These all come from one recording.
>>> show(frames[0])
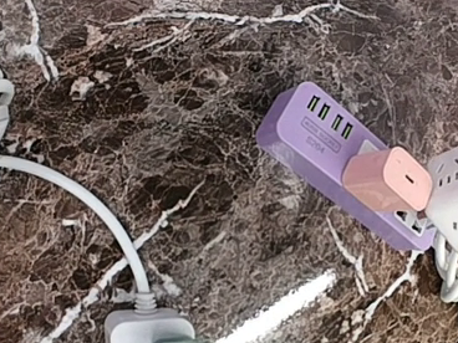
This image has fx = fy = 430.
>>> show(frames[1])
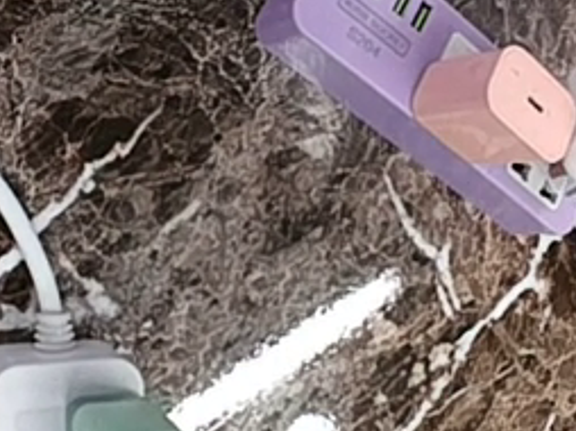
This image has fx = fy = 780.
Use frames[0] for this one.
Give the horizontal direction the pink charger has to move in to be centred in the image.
left

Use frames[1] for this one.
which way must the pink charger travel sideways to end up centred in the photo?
left

